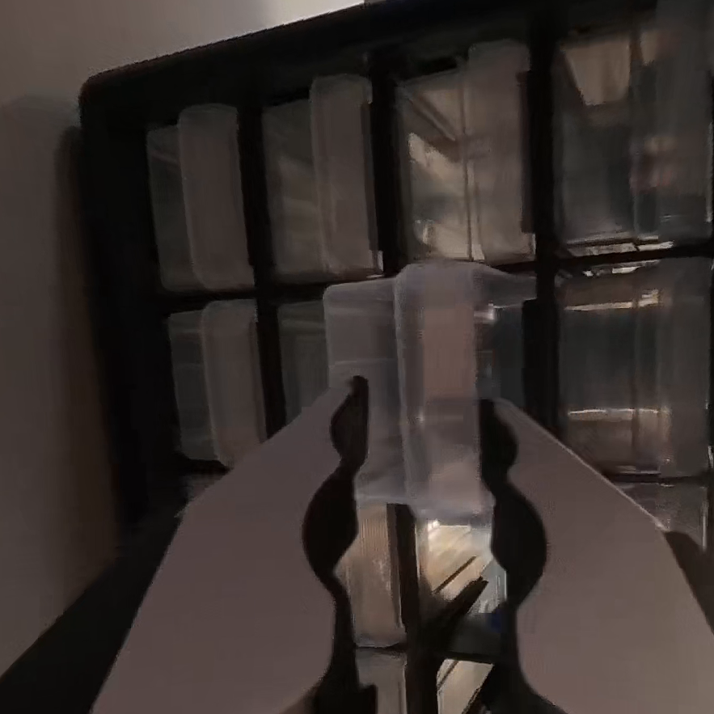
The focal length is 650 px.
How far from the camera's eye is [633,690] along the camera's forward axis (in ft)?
0.210

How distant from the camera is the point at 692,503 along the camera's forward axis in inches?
6.27

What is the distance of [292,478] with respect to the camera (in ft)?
0.344

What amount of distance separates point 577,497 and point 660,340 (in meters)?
0.086

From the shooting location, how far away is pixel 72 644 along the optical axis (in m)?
0.076

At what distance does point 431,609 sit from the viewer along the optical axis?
0.669ft

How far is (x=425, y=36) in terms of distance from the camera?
19.1 cm

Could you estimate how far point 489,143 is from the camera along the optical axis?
0.625 feet

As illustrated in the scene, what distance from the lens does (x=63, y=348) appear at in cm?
23.5

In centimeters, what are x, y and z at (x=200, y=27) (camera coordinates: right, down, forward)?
(-6.3, -13.5, 31.6)

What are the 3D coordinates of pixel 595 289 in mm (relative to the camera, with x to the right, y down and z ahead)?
(66, -17, 176)

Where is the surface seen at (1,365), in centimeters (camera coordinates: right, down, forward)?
(-10.5, 0.6, 21.4)

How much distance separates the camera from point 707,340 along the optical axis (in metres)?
0.159

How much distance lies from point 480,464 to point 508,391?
5.4 centimetres
